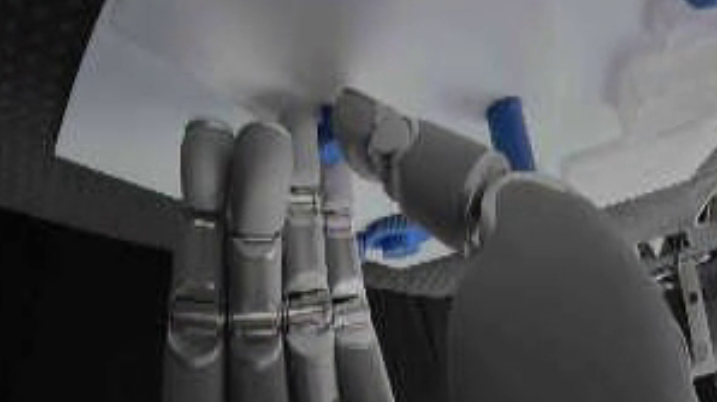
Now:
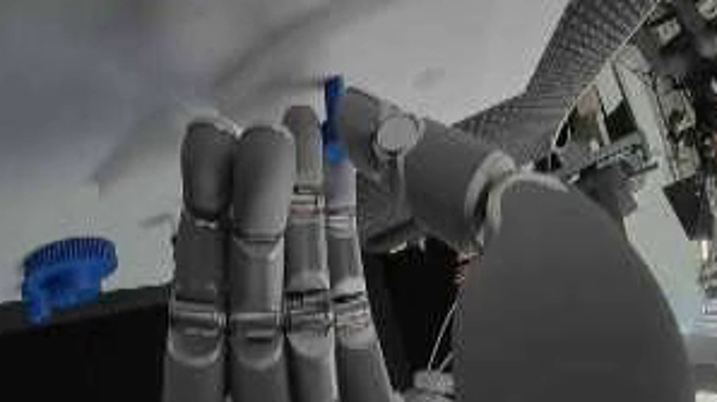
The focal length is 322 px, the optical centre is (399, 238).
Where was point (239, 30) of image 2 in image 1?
[603, 138]
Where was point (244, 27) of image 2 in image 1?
[605, 137]
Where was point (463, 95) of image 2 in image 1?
[657, 179]
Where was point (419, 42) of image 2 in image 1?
[658, 154]
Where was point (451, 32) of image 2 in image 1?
[671, 150]
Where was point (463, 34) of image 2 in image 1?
[674, 151]
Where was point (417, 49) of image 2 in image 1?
[655, 157]
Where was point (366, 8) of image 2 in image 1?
[650, 140]
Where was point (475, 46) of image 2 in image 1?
[676, 156]
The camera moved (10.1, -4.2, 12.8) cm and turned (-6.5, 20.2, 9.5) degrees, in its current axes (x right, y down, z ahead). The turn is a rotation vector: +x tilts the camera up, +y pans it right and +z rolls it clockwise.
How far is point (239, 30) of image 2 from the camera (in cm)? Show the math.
Same point in image 1: (603, 138)
Lens distortion: too large to triangulate
Estimated depth ≈ 8.3 cm
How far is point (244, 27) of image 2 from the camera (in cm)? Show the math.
Same point in image 1: (605, 137)
Lens distortion: too large to triangulate
Estimated depth ≈ 8.3 cm
